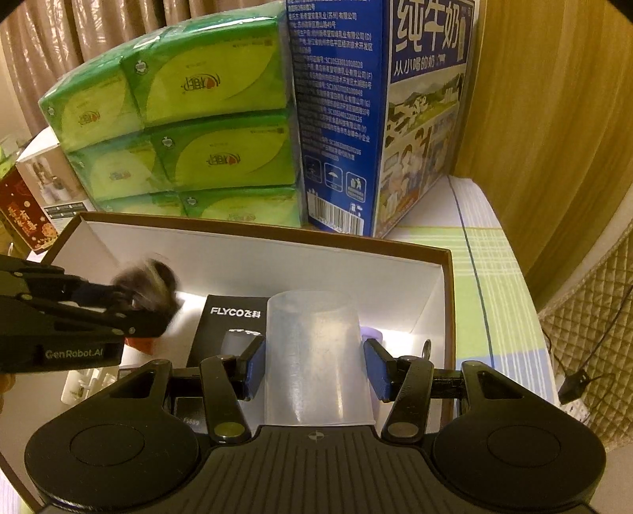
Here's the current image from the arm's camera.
(1) From where this photo was taken, how far away is the box at (253, 233)? No need to be exact. Say it as you would aloud.
Solution: Nineteen centimetres
(2) Compute the depth of the frosted translucent cup at (317, 356) in camera coordinates. No need to be exact. Say it as you would aloud.
Solution: Twelve centimetres
(3) How far off is point (339, 246) from whoever took this picture? No need to be exact. Say it as you would aloud.
Solution: Eighteen centimetres
(4) Say the depth of point (434, 263). No need to be exact. Say it as you would aloud.
Solution: Seventeen centimetres
(5) Say whether point (271, 94) sits closer to the lens than point (477, 181) does. Write 1 for yes and 0 for no.
Solution: 1
(6) dist point (323, 250) to the frosted translucent cup at (317, 356)? No need to be exact. Say it as you would aloud.
Solution: Nine centimetres
(7) What's the z-distance of point (405, 108) from the camera? No need to be exact. Say it as you would aloud.
Solution: Twenty-one centimetres
